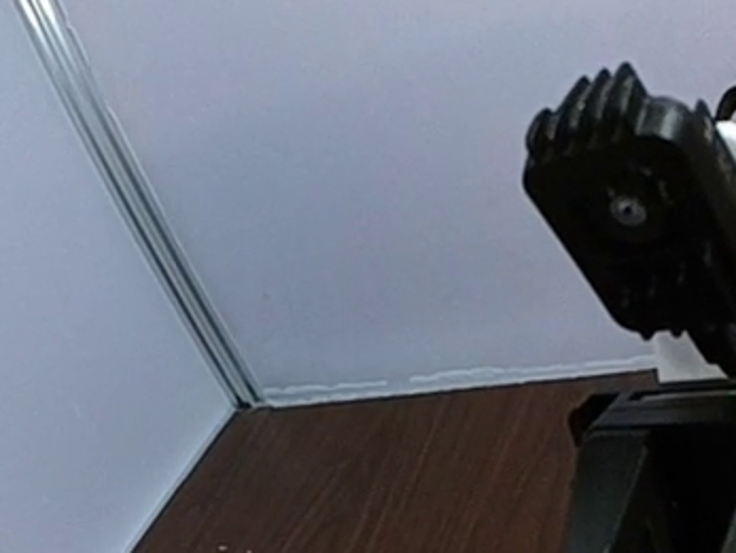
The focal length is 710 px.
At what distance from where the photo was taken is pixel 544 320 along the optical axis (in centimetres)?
69.6

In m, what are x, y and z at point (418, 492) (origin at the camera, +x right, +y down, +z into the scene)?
(0.042, 0.184, 0.588)

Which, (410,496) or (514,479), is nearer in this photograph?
(514,479)

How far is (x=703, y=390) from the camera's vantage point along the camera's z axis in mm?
158

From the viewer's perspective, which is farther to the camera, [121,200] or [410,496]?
[121,200]

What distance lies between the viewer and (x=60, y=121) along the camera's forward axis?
761mm

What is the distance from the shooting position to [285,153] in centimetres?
72.5

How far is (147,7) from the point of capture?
703 mm

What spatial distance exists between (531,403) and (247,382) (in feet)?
1.354

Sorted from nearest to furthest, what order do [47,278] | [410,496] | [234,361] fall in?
[410,496] → [47,278] → [234,361]

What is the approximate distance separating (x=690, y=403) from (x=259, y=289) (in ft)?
2.309

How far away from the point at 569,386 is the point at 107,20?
0.620 metres

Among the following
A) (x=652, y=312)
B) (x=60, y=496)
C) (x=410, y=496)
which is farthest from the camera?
(x=60, y=496)

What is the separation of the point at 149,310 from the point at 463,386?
38.1 centimetres

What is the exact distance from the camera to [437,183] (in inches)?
26.51

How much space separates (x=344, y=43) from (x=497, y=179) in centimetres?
18.9

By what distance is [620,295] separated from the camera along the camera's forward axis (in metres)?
0.143

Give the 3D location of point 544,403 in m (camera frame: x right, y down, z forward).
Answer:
(0.158, 0.113, 0.622)

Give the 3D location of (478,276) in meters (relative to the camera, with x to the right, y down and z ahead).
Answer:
(0.109, 0.000, 0.704)

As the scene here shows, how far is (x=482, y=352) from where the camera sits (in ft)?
2.450

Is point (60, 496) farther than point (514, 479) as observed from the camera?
Yes

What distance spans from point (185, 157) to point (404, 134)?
0.865 feet

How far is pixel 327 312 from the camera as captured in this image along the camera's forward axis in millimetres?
805
